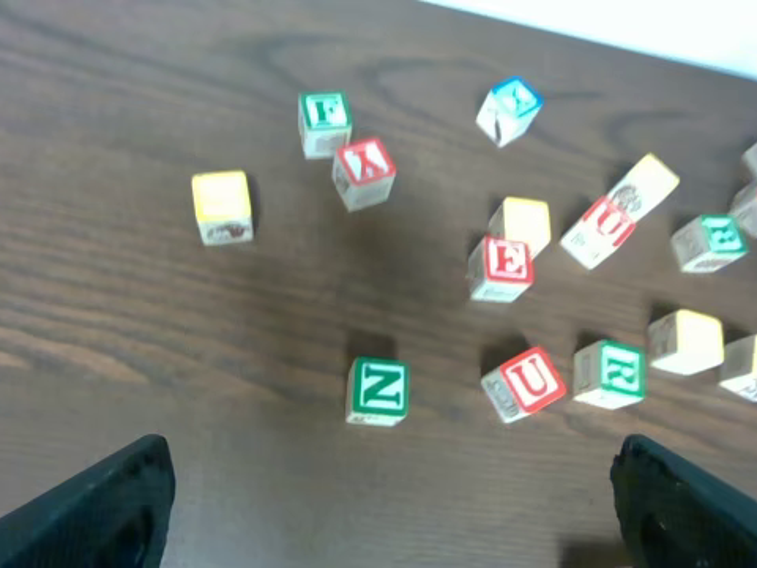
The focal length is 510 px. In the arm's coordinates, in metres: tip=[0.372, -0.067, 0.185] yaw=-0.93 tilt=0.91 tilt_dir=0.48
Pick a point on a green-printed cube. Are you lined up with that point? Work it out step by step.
Green-printed cube: at (377, 376)
Going straight down, the gripper lands at: (311, 502)
Gap right in the image ≈ 0.028 m
Gap up in the image ≈ 0.060 m
Image right, in the arm's axes = (cos(yaw), sin(yaw)) = (cos(-0.93), sin(-0.93)) = (0.598, -0.802)
Image up, in the arm's axes = (-sin(yaw), cos(yaw)) = (0.802, 0.598)
Move = gap right × image right + gap up × image up = 0.028 × (0.598, -0.802) + 0.060 × (0.802, 0.598) = (0.065, 0.013) m
Target = tip + move = (0.372, -0.067) + (0.065, 0.013) = (0.437, -0.054) m
Distance to move = √(0.065² + 0.013²) = 0.066 m
Lined up (within 0.02 m)? 0.066 ≥ 0.02, so no
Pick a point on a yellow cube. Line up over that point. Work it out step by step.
Yellow cube: at (223, 210)
Going straight down, the gripper lands at: (311, 502)
Gap right in the image ≈ -0.063 m
Gap up in the image ≈ 0.149 m
Image right, in the arm's axes = (cos(yaw), sin(yaw)) = (cos(-0.93), sin(-0.93)) = (0.598, -0.802)
Image up, in the arm's axes = (-sin(yaw), cos(yaw)) = (0.802, 0.598)
Move = gap right × image right + gap up × image up = -0.063 × (0.598, -0.802) + 0.149 × (0.802, 0.598) = (0.082, 0.140) m
Target = tip + move = (0.372, -0.067) + (0.082, 0.140) = (0.454, 0.073) m
Distance to move = √(0.082² + 0.140²) = 0.162 m
Lined up to begin with (within 0.02 m)? 0.162 ≥ 0.02, so no
